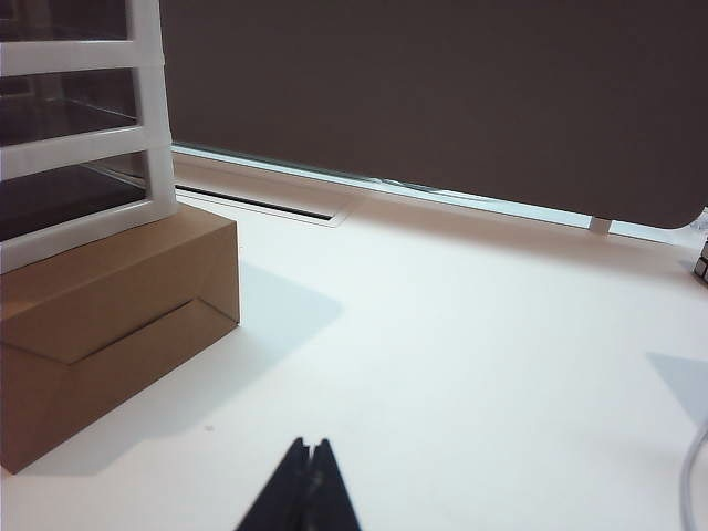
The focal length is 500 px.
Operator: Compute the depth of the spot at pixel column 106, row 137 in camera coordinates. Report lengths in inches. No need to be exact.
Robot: That's 12 in.
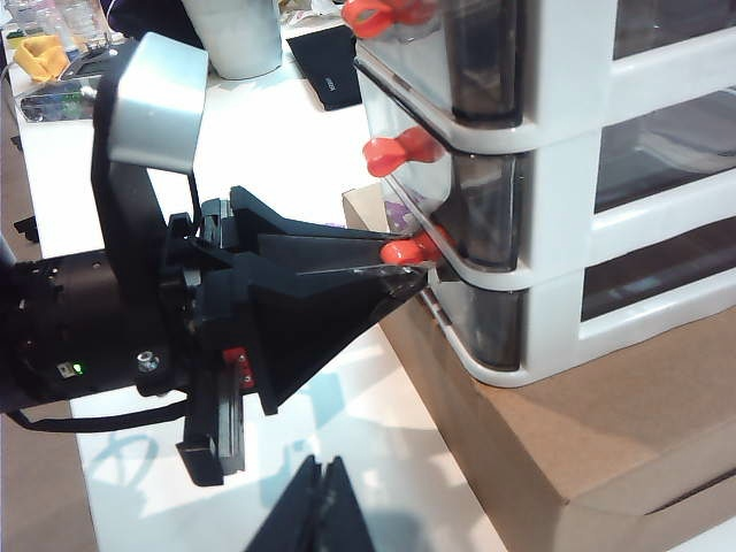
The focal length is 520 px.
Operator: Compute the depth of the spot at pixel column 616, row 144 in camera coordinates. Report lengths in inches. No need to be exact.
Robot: That's 6 in.
